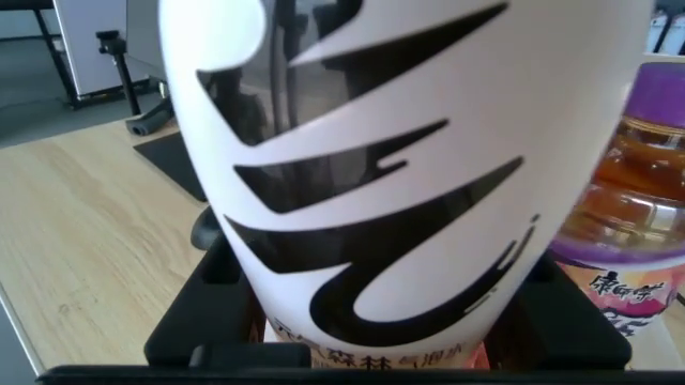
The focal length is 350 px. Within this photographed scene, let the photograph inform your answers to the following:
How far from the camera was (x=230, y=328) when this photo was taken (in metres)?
0.07

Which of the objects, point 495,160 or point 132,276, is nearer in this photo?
point 495,160

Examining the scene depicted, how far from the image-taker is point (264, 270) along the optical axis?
0.07 meters

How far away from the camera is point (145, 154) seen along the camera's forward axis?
520 mm

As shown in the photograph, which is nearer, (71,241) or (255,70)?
(255,70)

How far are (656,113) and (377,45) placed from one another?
0.12 metres

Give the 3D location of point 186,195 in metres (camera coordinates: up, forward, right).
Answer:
(-0.006, 0.441, -0.193)

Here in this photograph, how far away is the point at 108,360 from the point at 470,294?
28.9cm

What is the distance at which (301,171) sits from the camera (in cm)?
5.1

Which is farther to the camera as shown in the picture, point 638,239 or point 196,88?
point 638,239

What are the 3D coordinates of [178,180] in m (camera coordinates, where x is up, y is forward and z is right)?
(0.013, 0.459, -0.212)

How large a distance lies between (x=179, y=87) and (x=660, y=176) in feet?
0.47

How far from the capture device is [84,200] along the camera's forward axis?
1.404 feet

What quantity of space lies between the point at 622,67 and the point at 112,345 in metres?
0.33

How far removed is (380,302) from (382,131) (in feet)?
0.11

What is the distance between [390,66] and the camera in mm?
42

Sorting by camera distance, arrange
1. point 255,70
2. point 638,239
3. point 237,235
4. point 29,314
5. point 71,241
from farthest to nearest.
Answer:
1. point 71,241
2. point 29,314
3. point 638,239
4. point 237,235
5. point 255,70

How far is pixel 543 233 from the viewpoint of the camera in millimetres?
61

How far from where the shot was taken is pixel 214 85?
1.94 inches

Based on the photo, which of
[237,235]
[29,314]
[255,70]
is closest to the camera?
[255,70]

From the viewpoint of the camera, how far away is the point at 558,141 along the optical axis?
50 millimetres

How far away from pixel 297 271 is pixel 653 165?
0.12m

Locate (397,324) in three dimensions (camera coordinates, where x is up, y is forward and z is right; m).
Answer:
(-0.026, 0.068, 0.011)
